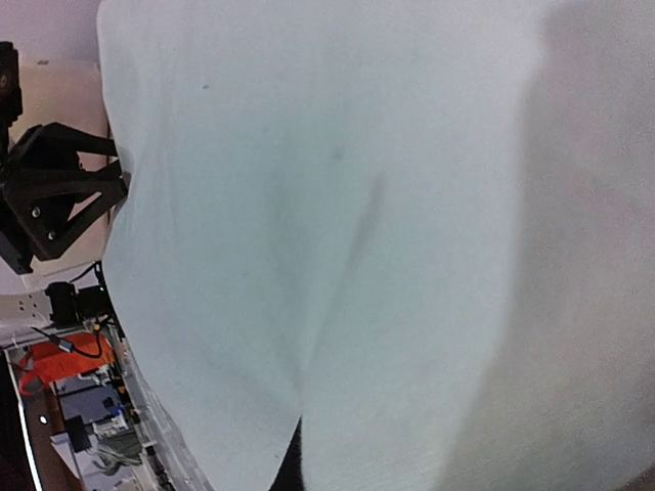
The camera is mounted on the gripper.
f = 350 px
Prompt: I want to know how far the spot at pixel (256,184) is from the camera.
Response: 4.4in

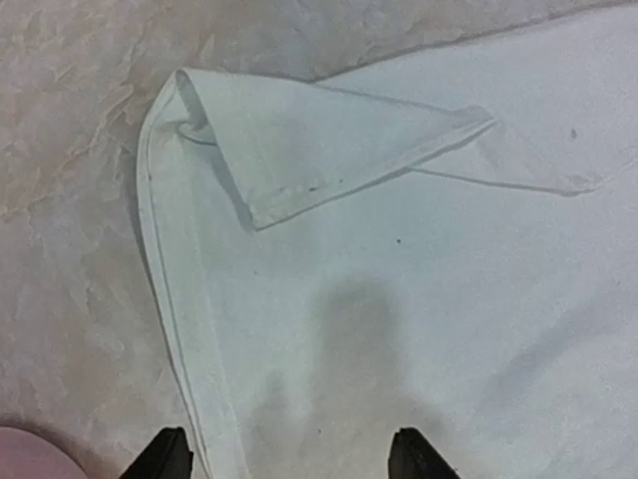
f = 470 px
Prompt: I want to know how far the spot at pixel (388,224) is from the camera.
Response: 9.4in

